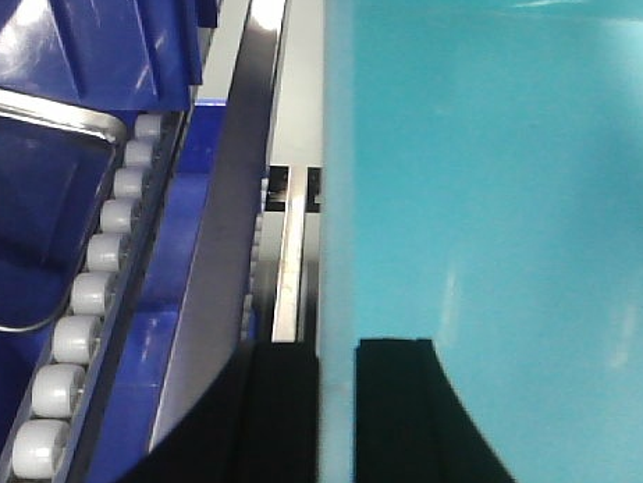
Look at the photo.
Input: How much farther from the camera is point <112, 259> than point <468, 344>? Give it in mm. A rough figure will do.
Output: 279 mm.
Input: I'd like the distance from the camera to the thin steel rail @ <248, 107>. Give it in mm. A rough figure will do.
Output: 579 mm.
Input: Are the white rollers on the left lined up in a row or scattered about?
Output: Lined up in a row
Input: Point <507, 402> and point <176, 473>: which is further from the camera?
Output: Point <507, 402>.
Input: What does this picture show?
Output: A close-up view of a row of white rollers beside dark blue plastic and metal rails on the left, a large turquoise surface on the right, and dark gripper fingers at the bottom.
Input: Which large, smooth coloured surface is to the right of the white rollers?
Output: A light blue-turquoise surface
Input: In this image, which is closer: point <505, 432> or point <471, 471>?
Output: Point <471, 471>.
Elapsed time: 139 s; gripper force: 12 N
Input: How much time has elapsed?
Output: The elapsed time is 139 s.
